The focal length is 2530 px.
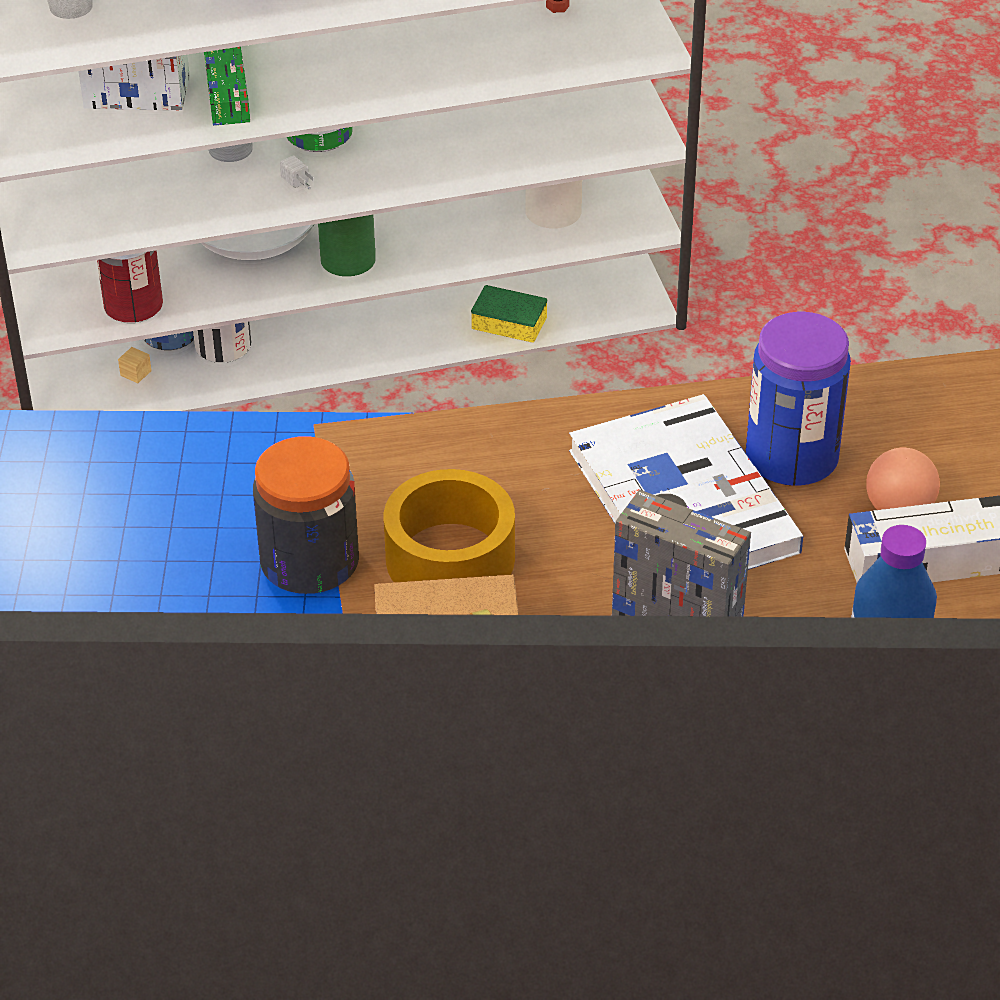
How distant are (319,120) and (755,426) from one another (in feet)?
3.81

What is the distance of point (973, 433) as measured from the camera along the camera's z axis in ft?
6.75

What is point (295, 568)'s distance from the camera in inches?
75.10

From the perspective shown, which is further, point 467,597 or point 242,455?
point 242,455

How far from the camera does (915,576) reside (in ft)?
5.68

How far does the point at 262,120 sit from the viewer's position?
3.00 metres

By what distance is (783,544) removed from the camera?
195.0 centimetres

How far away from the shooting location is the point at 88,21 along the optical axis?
9.558 ft

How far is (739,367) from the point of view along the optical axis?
3307mm

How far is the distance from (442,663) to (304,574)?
0.68 meters

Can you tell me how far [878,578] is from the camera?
1.74m

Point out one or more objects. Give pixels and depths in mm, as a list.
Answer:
- jar (798,398): 1943 mm
- book (687,469): 2001 mm

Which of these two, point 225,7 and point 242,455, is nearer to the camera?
point 242,455

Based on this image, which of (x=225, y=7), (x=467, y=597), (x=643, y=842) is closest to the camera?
(x=643, y=842)

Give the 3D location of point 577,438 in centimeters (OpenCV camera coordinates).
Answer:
(6.2, -4.9, 202.7)

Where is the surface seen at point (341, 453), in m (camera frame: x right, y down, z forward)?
(-0.119, -0.035, 1.895)

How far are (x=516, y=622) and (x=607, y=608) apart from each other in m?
0.68

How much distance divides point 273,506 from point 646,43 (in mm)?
1404
